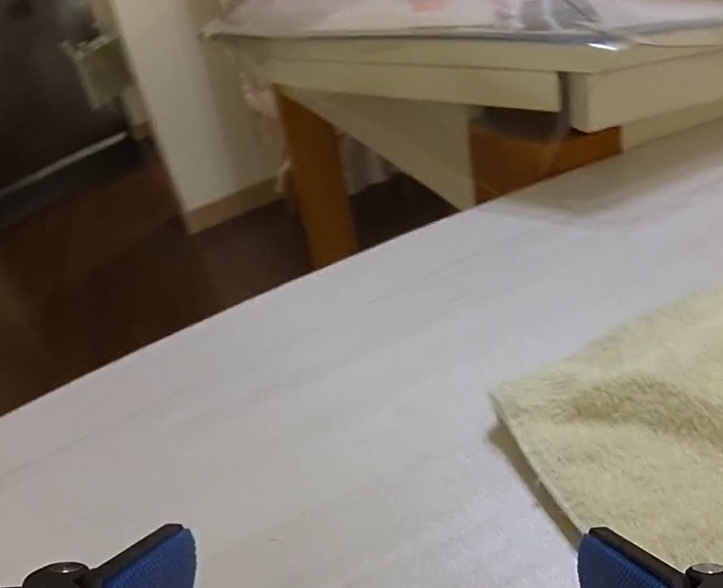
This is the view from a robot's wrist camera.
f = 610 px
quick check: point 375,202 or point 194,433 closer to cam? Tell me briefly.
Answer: Point 194,433 is nearer the lens.
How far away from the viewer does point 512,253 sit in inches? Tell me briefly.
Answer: Roughly 12.4 in from the viewpoint.
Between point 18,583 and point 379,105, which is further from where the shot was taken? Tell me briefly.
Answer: Point 379,105 is the more distant one.
